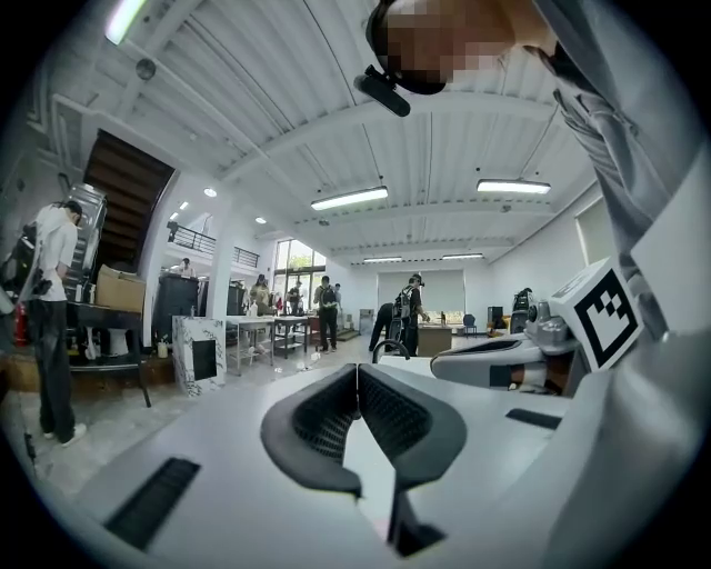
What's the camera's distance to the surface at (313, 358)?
about 3.06 meters
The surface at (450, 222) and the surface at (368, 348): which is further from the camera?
the surface at (368, 348)
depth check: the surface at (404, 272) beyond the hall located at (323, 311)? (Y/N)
Y
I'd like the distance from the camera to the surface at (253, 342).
about 2.56 meters
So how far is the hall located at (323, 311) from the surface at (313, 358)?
about 1.09 meters
